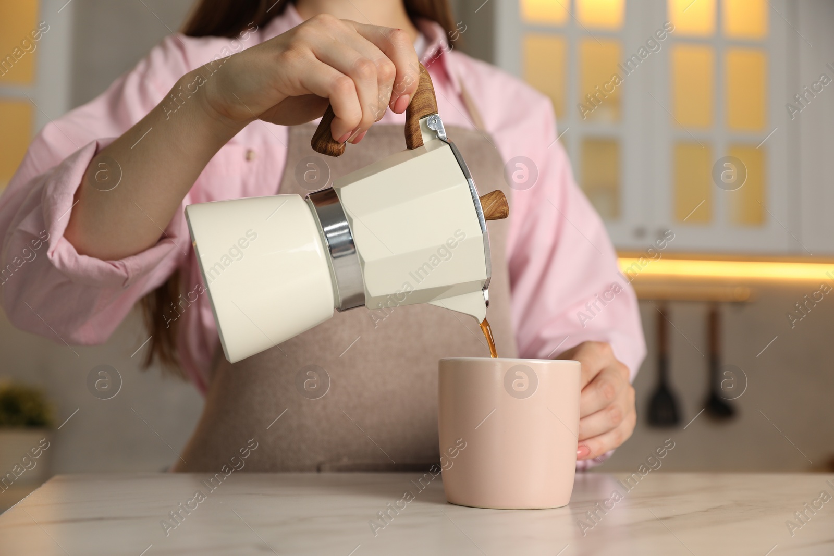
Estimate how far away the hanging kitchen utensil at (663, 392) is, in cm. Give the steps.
Opposite edges: (664, 301), (663, 427)
True size ~ 38.0 cm
Size in pixels = sqrt((664 - 663)**2 + (427 - 301)**2) = 126 px
Focal length ~ 720 px
Depth = focal length * true size / size in pixels = 720 * 38.0 / 126 = 217.1 cm
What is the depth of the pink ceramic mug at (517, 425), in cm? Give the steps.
Opposite edges: (509, 359), (510, 509)
True size ~ 10.4 cm
Size in pixels = sqrt((510 - 509)**2 + (509 - 359)**2) = 150 px
Depth = focal length * true size / size in pixels = 720 * 10.4 / 150 = 49.9 cm
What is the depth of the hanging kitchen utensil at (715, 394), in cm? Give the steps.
Opposite edges: (711, 303), (731, 418)
True size ~ 35.9 cm
Size in pixels = sqrt((731 - 711)**2 + (418 - 303)**2) = 117 px
Depth = focal length * true size / size in pixels = 720 * 35.9 / 117 = 220.9 cm
